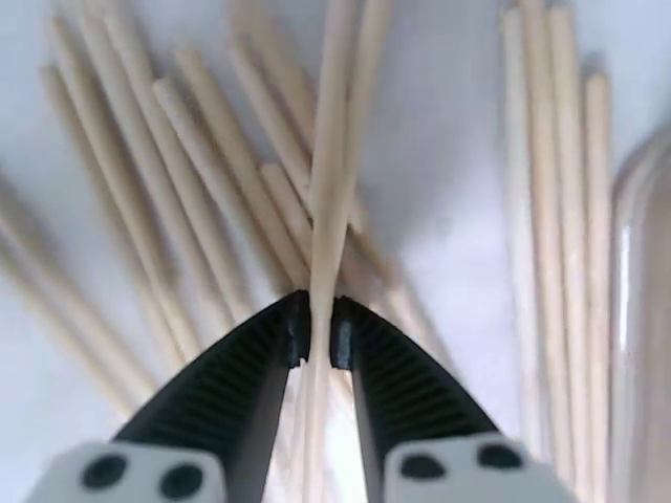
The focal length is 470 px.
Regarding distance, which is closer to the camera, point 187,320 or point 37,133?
point 37,133

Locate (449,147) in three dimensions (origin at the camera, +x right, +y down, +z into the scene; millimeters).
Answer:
(32, -26, 127)

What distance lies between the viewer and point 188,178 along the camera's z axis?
128 mm

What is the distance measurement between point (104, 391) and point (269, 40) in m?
0.122

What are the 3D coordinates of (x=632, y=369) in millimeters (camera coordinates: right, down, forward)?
(96, 40, 151)

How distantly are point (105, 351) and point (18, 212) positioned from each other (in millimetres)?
49

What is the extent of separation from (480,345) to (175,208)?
102 millimetres

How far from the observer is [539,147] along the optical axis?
0.127 metres

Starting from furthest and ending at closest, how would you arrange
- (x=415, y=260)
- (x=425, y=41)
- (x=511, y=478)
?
(x=415, y=260), (x=425, y=41), (x=511, y=478)

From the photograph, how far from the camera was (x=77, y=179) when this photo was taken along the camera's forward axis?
0.128 metres

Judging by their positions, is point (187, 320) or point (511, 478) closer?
point (511, 478)

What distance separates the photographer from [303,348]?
0.131 meters

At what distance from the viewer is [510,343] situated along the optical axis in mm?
152

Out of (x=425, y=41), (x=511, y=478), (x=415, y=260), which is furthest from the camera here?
(x=415, y=260)

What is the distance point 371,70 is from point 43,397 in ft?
0.482

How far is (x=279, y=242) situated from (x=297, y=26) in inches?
2.25

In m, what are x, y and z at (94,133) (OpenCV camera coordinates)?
(-0.059, -0.028, 0.120)

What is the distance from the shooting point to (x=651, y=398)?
0.505 ft

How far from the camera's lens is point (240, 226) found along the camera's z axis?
0.448ft

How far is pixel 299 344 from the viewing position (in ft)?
0.420

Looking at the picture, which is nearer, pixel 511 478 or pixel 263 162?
pixel 511 478

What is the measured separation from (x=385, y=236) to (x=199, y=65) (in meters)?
0.066

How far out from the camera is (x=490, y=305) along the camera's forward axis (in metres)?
0.147
